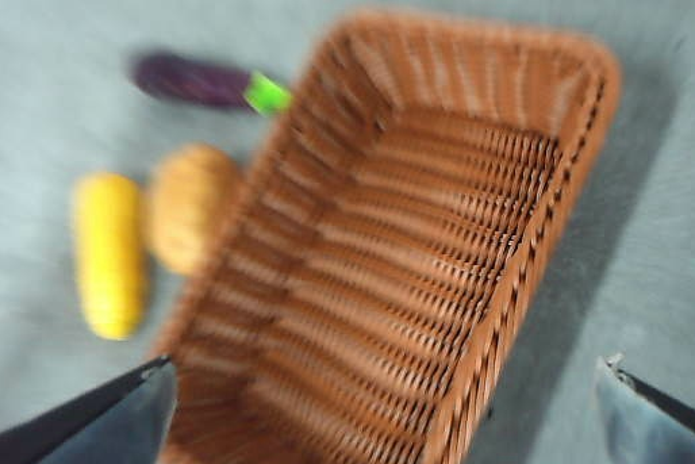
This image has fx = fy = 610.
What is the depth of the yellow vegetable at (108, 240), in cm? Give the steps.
Physical span ≈ 12.8 cm
Opposite edges: (104, 174), (115, 339)
Span in pixels = √((115 − 104)² + (339 − 174)²) = 165 px
Distance = focal length × physical span / span in pixels = 610 × 12.8 / 165 = 47.3 cm
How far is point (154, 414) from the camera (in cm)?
10.6
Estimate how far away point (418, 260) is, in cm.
37.2
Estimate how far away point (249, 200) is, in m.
0.369
